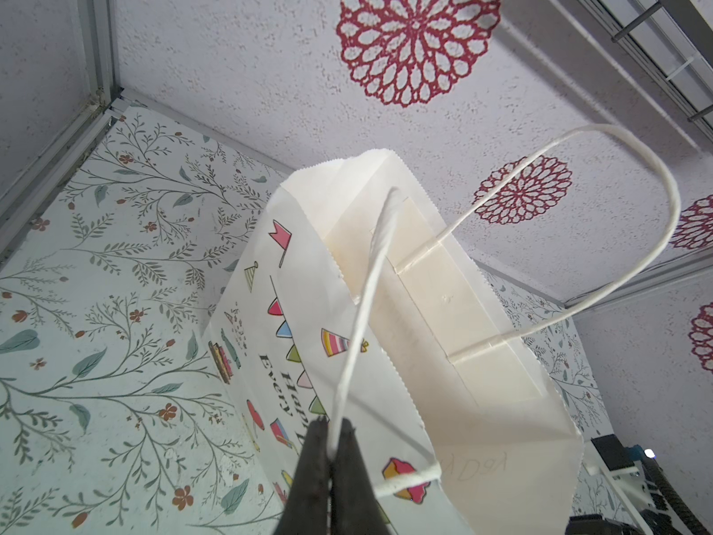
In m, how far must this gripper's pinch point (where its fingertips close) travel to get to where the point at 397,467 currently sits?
0.05

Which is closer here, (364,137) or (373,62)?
(373,62)

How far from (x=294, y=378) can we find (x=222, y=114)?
0.48 m

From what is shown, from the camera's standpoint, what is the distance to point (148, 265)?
0.35 m

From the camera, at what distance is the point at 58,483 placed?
234 mm

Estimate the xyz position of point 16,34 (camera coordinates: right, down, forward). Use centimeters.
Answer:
(-36.4, -23.5, 28.3)

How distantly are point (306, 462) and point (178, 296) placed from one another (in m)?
0.35

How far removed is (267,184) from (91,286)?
0.29 m

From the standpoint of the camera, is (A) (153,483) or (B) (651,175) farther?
(B) (651,175)

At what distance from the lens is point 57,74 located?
0.36 meters

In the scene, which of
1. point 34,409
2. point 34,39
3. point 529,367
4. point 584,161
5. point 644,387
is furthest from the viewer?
point 644,387

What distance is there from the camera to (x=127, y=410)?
0.915 feet

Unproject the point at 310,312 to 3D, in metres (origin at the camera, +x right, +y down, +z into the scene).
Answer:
(-0.026, 0.022, 0.159)

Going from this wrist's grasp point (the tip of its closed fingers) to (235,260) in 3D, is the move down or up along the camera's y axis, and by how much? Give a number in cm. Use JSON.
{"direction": "up", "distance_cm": 5.9}

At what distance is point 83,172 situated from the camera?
35.0 centimetres

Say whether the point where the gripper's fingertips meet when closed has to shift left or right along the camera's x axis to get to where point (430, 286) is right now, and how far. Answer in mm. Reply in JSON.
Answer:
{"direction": "right", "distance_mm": 65}

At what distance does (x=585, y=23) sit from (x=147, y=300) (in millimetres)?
634

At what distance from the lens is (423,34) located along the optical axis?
16.32 inches

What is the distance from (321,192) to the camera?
0.20m

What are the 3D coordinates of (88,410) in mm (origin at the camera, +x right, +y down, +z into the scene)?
(-257, 129, 263)

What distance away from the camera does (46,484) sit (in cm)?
23.0

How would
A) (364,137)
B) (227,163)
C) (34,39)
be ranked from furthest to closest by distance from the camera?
(364,137)
(227,163)
(34,39)

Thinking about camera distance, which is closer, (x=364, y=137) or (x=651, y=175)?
(x=364, y=137)

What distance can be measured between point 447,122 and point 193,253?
1.460ft

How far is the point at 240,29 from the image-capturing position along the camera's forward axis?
1.321 ft

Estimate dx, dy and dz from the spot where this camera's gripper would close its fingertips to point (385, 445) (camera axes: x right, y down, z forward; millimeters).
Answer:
(22, 22, 37)

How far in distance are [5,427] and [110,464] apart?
0.295ft
